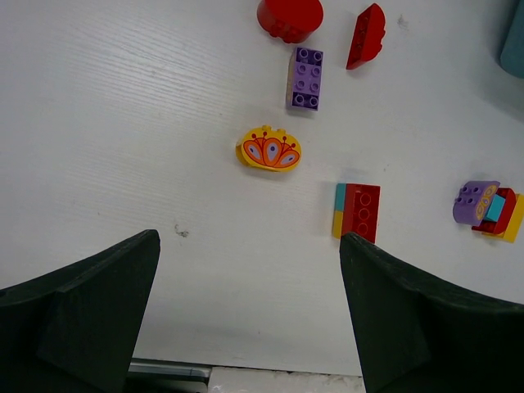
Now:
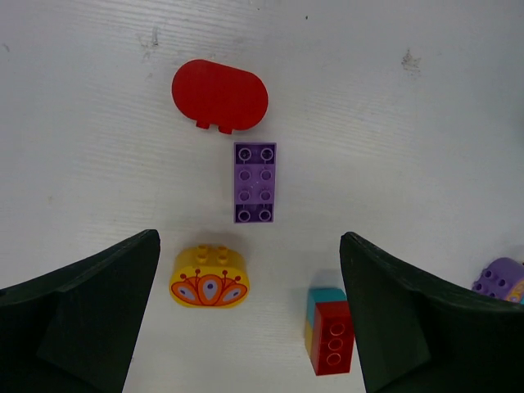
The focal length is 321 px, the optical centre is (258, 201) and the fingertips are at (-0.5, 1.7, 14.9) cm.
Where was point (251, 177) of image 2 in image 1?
[306, 71]
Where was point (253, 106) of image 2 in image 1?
[314, 14]
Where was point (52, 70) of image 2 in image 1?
out of view
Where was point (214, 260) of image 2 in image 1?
[275, 132]
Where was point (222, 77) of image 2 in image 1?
out of view
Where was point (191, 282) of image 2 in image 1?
[259, 142]
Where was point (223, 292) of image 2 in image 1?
[282, 156]
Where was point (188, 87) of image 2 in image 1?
out of view
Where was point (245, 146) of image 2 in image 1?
[303, 48]
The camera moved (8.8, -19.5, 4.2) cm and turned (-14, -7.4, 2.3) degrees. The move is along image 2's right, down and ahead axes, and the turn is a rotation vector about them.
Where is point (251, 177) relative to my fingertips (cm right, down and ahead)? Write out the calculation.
In image 1: (306, 71)
Lens distortion: small
Without the rotation = (306, 71) rotated by (14, 7.4, -2.3) degrees = (352, -42)
Shift in y = -42 - 177 = -219 px
Pixels from centre = -42 - 201 = -243 px
Depth = (focal length * move down - pixels from centre * move ahead) / shift = (321 * (-19.5) - (-243) * 4.2) / (-219) = (-6259.5 - (-1020.6)) / (-219) = -5238.9 / (-219) = 23.9 cm
Right of the camera = (x - centre x) * depth / focal length = (251 - 258) * 23.9 / 321 = -0.5 cm
Down from the camera = (y - centre y) * depth / focal length = (177 - 201) * 23.9 / 321 = -1.8 cm
Offset = (right, down, depth) - fingertips = (-0.5, -1.8, 23.9) - (-0.5, 1.7, 14.9) = (0.0, -3.5, 9.0) cm
Is that point where the fingertips would close? no
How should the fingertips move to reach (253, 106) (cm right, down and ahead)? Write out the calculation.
In image 1: (314, 14)
Lens distortion: small
Without the rotation = (314, 14) rotated by (14, 7.4, -2.3) degrees = (364, -125)
Shift in y = -125 - 106 = -231 px
Pixels from centre = -125 - 201 = -326 px
Depth = (focal length * move down - pixels from centre * move ahead) / shift = (321 * (-19.5) - (-326) * 4.2) / (-231) = (-6259.5 - (-1369.2)) / (-231) = -4890.3 / (-231) = 21.2 cm
Right of the camera = (x - centre x) * depth / focal length = (253 - 258) * 21.2 / 321 = -0.3 cm
Down from the camera = (y - centre y) * depth / focal length = (106 - 201) * 21.2 / 321 = -6.3 cm
Offset = (right, down, depth) - fingertips = (-0.3, -6.3, 21.2) - (-0.5, 1.7, 14.9) = (0.2, -8.0, 6.3) cm
Is that point where the fingertips would close? no
